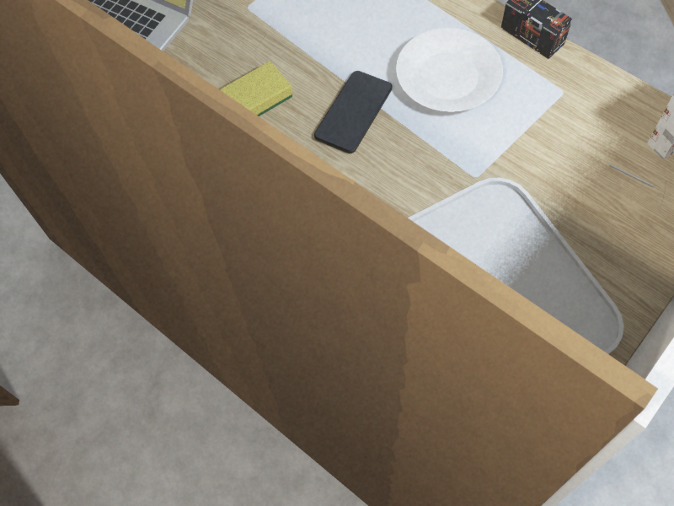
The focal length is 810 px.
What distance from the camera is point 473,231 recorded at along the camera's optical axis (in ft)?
3.920

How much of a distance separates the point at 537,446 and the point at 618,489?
1.256 metres

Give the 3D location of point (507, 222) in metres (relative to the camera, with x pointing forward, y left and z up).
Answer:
(1.200, -0.252, 0.045)

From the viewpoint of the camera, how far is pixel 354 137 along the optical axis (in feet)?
4.171

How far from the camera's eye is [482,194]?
1223mm

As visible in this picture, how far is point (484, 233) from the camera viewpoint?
1.193 m

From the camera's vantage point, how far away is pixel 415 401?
3.259 feet

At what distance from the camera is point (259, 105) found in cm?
128.6

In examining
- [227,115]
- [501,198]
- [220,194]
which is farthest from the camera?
[501,198]

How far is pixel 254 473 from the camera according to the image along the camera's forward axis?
77.59 inches

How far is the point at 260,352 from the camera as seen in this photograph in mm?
1424

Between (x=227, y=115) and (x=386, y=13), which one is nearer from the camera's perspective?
(x=227, y=115)

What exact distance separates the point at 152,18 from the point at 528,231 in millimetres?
733

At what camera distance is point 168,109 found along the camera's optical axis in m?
0.814

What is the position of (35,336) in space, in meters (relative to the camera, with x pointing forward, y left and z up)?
(2.154, 0.800, -0.223)

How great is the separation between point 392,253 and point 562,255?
54.6 cm

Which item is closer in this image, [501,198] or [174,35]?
[501,198]

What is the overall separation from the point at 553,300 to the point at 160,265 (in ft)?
2.294

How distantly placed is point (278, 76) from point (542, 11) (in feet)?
1.438

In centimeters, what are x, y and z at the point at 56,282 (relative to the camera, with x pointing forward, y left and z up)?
(222.6, 77.1, -8.0)

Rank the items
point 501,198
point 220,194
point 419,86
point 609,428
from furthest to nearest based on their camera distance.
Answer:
point 419,86 → point 501,198 → point 220,194 → point 609,428

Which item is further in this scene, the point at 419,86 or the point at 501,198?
the point at 419,86

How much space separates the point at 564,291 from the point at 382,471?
1.756 feet
